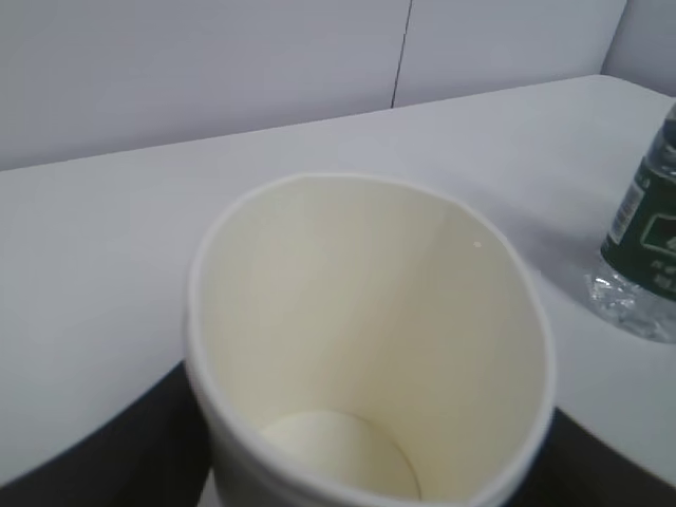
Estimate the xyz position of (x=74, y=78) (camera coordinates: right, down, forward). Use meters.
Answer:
(-0.163, -0.097, 0.325)

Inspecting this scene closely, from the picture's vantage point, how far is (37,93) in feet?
1.037

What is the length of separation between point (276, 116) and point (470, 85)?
24.7cm

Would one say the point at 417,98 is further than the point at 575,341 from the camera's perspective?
Yes

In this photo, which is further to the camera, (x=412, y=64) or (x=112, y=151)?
(x=412, y=64)

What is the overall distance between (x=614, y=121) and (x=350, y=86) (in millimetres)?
293

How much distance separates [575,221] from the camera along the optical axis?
359mm

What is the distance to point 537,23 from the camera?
584 mm

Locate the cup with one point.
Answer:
[370, 350]

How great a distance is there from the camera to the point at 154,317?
0.231 m

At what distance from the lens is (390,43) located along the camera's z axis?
46.5 cm

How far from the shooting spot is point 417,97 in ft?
1.719

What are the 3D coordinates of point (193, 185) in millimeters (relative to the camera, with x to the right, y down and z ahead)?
(-91, -32, 330)

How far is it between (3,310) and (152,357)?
7.0cm

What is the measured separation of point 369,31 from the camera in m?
0.444

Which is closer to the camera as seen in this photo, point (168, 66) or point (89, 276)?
point (89, 276)

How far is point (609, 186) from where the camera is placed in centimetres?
41.3

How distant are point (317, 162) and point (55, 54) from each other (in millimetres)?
175
